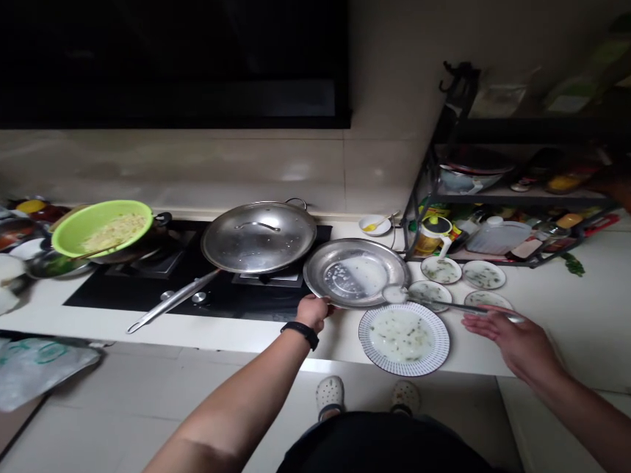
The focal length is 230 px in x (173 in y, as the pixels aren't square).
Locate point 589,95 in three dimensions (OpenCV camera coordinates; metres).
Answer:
(0.446, -0.303, 0.323)

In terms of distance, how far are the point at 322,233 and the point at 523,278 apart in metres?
0.684

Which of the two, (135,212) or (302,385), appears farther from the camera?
(302,385)

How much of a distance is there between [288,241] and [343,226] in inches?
11.21

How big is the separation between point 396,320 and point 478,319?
213mm

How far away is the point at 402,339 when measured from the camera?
0.514 metres

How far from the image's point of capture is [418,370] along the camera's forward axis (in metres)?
0.455

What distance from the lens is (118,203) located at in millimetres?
778

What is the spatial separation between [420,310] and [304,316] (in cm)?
30.5

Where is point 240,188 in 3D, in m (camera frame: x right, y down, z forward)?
(-0.304, -0.262, 0.993)

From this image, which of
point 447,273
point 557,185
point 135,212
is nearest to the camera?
point 557,185

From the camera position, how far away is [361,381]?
112.0 cm

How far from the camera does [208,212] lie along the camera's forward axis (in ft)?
3.497

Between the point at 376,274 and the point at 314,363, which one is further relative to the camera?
the point at 314,363

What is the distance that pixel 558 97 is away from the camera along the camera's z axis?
346 mm

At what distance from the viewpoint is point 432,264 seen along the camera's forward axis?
2.126 feet

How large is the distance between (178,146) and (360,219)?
33.72 inches

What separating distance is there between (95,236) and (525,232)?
1305 millimetres

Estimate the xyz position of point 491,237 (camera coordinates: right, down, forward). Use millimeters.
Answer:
(514, 1, 600)

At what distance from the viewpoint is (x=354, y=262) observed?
0.724 m

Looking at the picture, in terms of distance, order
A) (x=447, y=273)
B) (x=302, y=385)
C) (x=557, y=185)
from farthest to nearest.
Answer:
1. (x=302, y=385)
2. (x=447, y=273)
3. (x=557, y=185)

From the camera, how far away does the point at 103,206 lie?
2.477 feet
